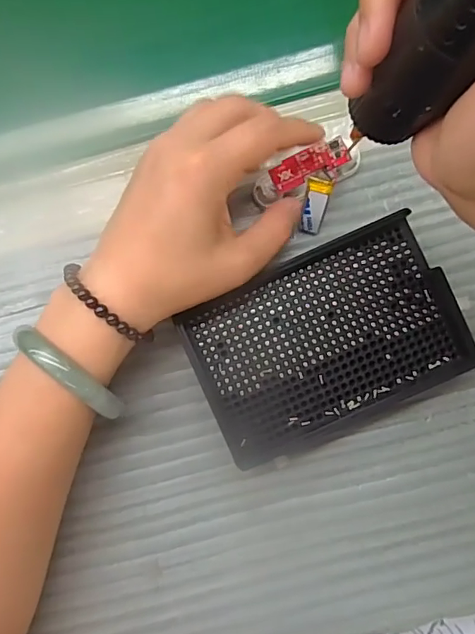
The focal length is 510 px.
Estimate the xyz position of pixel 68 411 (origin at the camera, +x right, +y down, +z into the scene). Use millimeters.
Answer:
(-81, 45, 245)

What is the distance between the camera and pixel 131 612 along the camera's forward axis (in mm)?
283

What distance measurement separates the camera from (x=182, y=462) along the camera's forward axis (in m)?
0.29

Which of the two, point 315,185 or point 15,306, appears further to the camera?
point 15,306

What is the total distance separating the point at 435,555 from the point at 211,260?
204mm

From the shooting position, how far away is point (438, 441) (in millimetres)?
285

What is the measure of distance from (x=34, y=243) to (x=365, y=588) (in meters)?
0.27

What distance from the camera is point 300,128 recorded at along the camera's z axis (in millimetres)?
242

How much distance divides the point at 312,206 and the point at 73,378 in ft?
0.49

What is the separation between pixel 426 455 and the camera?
0.933ft

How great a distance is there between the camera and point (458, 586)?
278 millimetres

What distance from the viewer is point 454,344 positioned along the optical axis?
0.27 meters

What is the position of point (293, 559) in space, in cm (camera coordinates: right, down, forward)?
(3.1, 13.5, 28.2)

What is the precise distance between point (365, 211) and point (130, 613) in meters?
0.26

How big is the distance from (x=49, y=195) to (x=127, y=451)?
0.15 metres

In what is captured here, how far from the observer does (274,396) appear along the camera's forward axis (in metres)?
0.27

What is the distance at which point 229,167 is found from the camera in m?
0.22

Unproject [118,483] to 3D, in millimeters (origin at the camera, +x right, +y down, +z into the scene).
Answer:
(-66, 93, 284)

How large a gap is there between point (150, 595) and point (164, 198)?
8.51 inches
